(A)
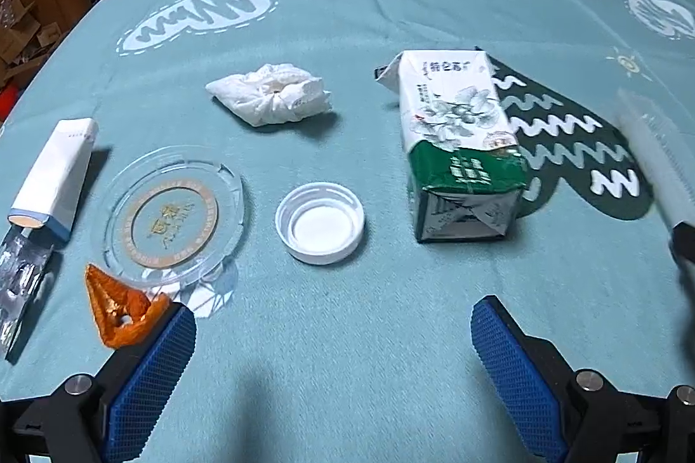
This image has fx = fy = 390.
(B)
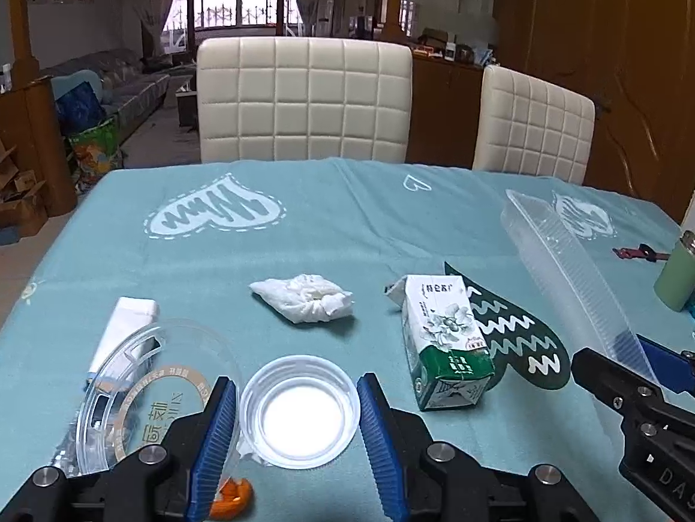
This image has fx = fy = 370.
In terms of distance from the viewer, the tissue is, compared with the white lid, farther.
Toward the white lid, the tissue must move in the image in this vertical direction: down.
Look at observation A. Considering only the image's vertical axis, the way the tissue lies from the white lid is up.
